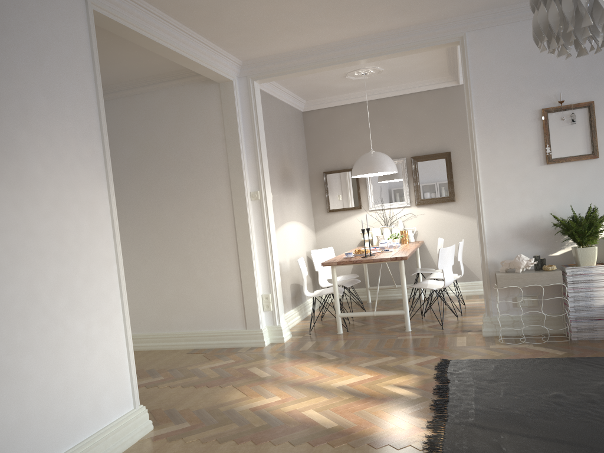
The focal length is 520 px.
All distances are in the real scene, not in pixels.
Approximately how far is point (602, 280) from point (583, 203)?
0.66 meters

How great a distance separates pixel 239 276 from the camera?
5197 mm

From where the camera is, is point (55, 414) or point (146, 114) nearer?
point (55, 414)

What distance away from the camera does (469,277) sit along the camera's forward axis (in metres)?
6.71

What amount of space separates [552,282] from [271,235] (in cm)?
257

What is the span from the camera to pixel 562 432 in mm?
2631

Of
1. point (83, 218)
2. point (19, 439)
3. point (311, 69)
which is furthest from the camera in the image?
point (311, 69)

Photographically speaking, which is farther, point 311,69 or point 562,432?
point 311,69

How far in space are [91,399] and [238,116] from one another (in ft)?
10.2

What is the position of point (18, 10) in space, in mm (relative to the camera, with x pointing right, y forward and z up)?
(-1420, 2620, 1121)

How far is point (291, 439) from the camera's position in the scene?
291 cm

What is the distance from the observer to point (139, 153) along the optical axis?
545cm

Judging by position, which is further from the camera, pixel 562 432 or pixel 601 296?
pixel 601 296

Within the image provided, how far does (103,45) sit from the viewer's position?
4251 mm

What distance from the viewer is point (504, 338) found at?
4.44 metres

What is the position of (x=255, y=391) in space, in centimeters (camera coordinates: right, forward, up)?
(-34, 380, -114)

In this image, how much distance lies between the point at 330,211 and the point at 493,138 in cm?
297

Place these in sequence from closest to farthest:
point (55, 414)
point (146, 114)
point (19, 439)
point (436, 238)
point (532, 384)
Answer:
point (19, 439) → point (55, 414) → point (532, 384) → point (146, 114) → point (436, 238)

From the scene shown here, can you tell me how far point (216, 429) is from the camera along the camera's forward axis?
3162 millimetres

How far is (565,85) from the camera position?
4.34 metres

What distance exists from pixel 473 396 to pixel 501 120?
2.46m

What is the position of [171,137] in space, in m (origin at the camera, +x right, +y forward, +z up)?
(-1.32, 5.32, 0.99)

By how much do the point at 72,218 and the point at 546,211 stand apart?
370 centimetres
